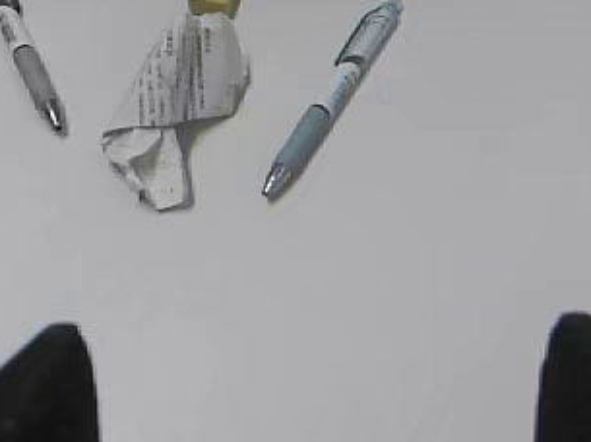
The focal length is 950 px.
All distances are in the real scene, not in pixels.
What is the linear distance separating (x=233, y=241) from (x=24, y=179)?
3.91 inches

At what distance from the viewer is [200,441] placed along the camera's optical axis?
0.352 meters

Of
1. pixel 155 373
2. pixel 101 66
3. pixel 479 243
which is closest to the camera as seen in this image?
pixel 155 373

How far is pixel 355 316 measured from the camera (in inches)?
15.01

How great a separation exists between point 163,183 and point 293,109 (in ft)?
0.244

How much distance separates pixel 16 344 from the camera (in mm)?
377

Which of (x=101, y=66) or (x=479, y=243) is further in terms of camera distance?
(x=101, y=66)

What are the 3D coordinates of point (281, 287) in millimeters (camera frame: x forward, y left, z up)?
(390, 5, -27)

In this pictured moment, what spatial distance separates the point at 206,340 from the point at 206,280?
0.028 meters

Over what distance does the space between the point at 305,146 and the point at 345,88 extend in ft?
0.137

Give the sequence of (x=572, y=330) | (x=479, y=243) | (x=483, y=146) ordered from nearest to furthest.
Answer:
(x=572, y=330)
(x=479, y=243)
(x=483, y=146)

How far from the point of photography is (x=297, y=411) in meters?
0.358

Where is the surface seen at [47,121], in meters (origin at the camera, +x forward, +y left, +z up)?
(0.445, 0.115, 0.046)

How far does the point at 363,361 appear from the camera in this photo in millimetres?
370

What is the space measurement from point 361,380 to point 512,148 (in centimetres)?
13.8

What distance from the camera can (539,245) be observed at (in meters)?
0.400

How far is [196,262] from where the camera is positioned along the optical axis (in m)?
0.398

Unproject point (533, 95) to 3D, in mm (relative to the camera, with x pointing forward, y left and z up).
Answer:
(451, -115, 60)

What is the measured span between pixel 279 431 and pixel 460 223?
0.121m

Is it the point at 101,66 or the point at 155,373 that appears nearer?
the point at 155,373

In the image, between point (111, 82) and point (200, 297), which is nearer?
point (200, 297)

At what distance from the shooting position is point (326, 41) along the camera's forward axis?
476 millimetres

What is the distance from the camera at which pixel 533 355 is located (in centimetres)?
36.9
